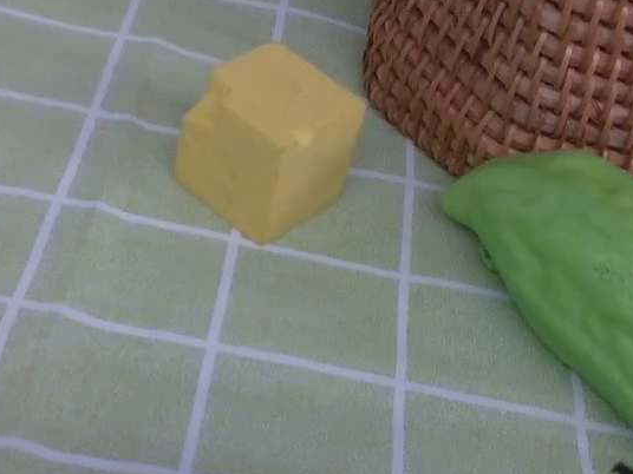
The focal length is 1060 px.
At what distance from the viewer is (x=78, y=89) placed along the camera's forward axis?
0.33 metres

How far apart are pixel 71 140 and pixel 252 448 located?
117mm

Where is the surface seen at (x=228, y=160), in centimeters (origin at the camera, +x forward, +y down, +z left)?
(29.1, -2.1, 2.4)

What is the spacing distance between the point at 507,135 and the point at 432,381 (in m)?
0.08

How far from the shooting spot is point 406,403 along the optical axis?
26.7 centimetres

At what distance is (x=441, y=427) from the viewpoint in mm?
264

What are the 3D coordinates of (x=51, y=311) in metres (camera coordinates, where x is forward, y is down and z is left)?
(0.264, 0.019, 0.066)

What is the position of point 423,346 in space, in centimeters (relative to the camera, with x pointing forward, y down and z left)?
(28.4, 2.9, -2.9)

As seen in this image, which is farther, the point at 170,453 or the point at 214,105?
the point at 214,105

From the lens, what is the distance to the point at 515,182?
0.29m

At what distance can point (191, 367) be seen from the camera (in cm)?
26.1

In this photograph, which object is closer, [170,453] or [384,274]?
[170,453]

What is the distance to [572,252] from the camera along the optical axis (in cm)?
27.2

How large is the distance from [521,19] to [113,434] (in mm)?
155

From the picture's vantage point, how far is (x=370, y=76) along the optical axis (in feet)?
1.19

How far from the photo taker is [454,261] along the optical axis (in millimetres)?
312

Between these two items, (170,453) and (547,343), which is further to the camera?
(547,343)

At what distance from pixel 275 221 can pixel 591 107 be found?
0.10 metres

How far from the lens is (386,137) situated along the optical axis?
0.35 metres

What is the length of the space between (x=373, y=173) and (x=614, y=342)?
101 mm

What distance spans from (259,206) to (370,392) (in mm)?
61
